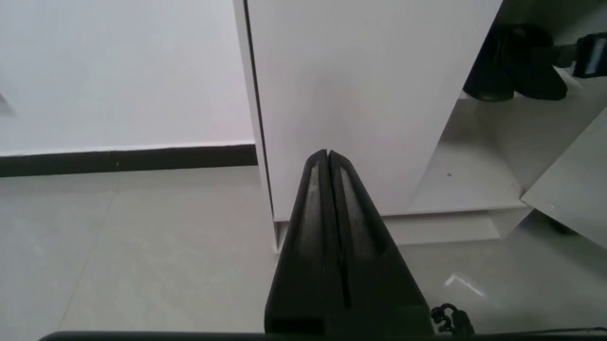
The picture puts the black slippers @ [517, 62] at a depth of 43.5 centimeters.
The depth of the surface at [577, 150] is 45.0 centimeters.
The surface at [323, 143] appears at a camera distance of 39.7 centimeters.
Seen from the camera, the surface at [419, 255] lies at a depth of 64.1 centimeters.
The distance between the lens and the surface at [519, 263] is 63.4 centimeters.
